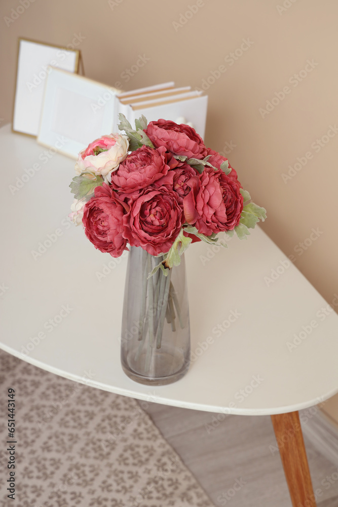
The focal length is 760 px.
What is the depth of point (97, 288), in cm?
121.2
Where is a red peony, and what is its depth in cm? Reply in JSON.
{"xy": [105, 221], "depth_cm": 87.9}
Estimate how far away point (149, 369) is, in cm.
102.4
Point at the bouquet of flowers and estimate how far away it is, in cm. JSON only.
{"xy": [159, 222], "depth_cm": 85.8}
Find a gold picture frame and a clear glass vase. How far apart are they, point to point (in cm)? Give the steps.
Gold picture frame: pixel (37, 79), depth: about 166.2 cm
Clear glass vase: pixel (154, 321), depth: about 98.5 cm
Offset across the image: about 54.3 cm
Depth offset = 166.2 - 98.5 = 67.7 cm
Straight-line distance = sqrt(offset across the image^2 + depth offset^2) = sqrt(54.3^2 + 67.7^2) = 86.8 cm
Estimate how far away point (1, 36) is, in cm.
228.5
